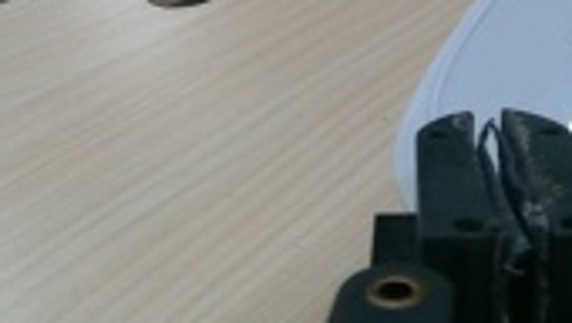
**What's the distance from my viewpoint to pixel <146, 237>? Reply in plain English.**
The estimated depth of pixel <146, 237> from the camera is 295 mm.

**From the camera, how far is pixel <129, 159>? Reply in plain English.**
Pixel <129, 159> lies at roughly 337 mm from the camera.

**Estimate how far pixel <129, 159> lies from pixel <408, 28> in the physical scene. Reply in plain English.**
Measured point to point, pixel <408, 28> and pixel <129, 159> are 164 mm apart.

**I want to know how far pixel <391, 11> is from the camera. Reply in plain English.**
The distance from the camera to pixel <391, 11> comes out to 414 mm.

